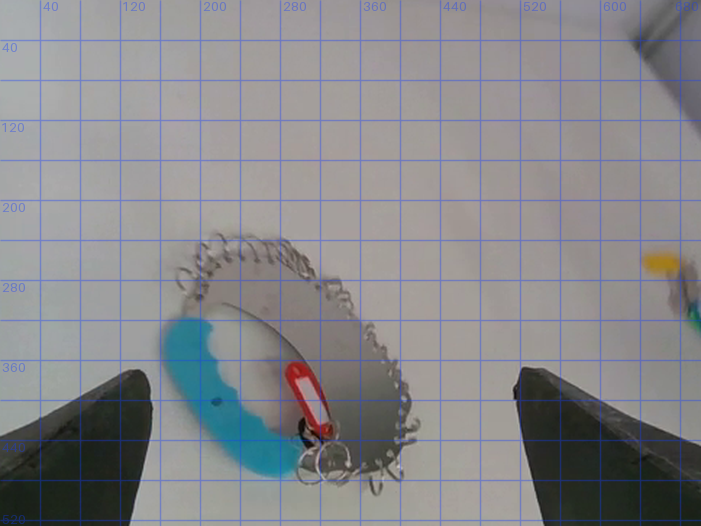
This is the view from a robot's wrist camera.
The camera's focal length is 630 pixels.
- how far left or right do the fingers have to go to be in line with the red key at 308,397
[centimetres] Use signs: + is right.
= -1.8
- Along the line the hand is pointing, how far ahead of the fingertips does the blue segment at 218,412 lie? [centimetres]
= 10.0
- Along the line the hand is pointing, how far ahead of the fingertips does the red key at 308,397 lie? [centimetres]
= 11.7
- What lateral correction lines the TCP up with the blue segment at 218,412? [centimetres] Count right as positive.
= -6.8
